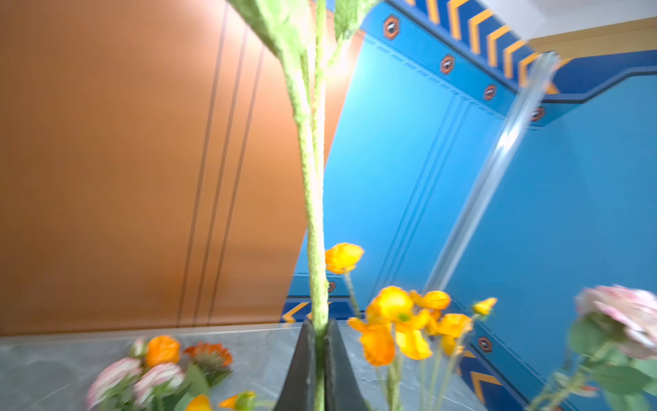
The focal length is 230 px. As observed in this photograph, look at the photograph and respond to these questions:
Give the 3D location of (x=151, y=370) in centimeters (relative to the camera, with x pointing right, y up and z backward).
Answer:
(-31.0, -29.2, -42.4)

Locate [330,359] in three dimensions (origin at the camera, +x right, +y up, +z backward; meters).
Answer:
(0.003, -0.045, -0.070)

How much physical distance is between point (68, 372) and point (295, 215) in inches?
20.54

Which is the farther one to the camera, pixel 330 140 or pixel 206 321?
pixel 206 321

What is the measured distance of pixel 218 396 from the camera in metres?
0.478

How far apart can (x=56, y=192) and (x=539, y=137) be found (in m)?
1.196

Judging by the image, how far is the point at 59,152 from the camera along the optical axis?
40.3cm

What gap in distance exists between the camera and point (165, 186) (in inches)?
18.89

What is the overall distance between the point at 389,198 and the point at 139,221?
2.085ft

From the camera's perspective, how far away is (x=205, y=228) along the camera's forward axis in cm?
54.0

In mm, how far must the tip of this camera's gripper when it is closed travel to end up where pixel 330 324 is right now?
11

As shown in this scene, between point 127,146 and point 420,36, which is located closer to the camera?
point 127,146

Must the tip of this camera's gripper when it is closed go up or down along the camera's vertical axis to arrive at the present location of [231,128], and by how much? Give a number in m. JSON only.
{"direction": "up", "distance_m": 0.194}

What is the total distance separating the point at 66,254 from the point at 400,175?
801 mm

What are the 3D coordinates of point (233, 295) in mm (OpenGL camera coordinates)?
(-239, -242, -631)

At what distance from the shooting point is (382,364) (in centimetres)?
22.5

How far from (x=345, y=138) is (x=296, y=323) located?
0.548m

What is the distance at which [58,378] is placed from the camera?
42.3 cm

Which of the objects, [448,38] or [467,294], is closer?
[448,38]

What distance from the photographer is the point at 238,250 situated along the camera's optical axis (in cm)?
58.9

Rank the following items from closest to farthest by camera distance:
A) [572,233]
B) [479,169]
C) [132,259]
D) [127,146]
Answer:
[127,146]
[132,259]
[572,233]
[479,169]

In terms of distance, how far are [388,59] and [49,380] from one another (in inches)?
35.88

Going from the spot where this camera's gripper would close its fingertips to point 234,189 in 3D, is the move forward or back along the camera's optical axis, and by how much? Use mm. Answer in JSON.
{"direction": "forward", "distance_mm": 436}

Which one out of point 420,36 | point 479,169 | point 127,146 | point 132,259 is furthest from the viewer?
point 479,169

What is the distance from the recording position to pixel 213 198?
0.521 m

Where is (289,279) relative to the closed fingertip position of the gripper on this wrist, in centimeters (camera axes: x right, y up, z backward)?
(-9.0, -16.4, -58.4)

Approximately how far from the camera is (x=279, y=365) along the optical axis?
0.577m
